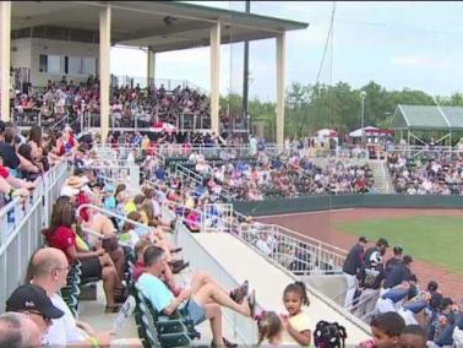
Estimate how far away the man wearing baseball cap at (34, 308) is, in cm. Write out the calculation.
Endpoints: (14, 290), (60, 317)
Physical span ~ 24.8 cm
Span in pixels = sqrt((60 - 14)**2 + (317 - 290)**2) = 53 px
Focal length ~ 750 px
Distance from the camera = focal length * physical span / span in pixels = 750 * 24.8 / 53 = 350.9 cm
